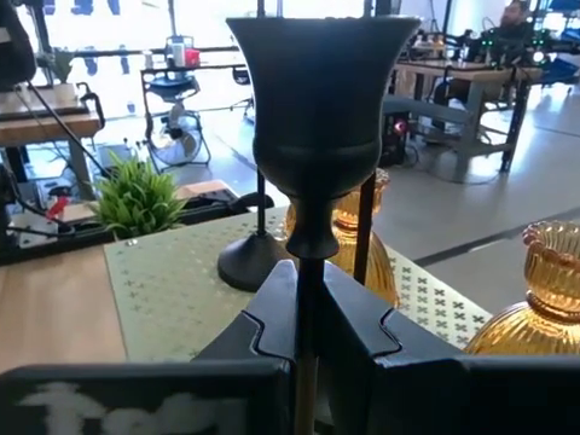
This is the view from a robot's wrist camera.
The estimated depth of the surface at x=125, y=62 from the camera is 399.6 cm.
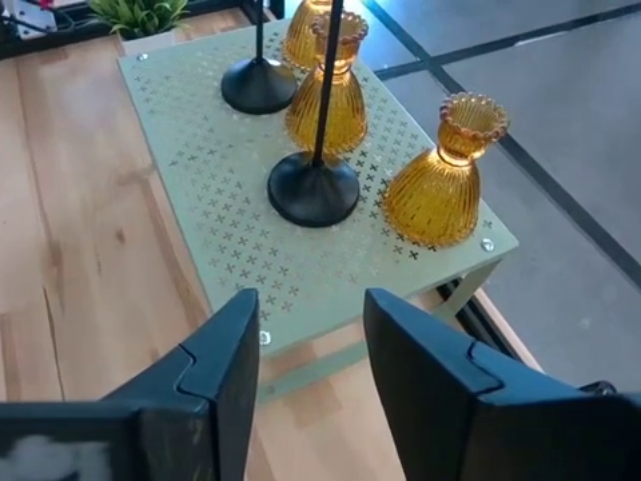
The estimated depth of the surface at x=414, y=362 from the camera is 7.9 cm.
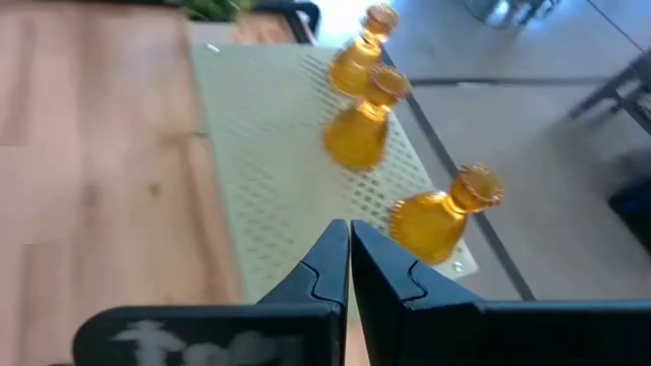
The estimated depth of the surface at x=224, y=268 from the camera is 38.4 cm.
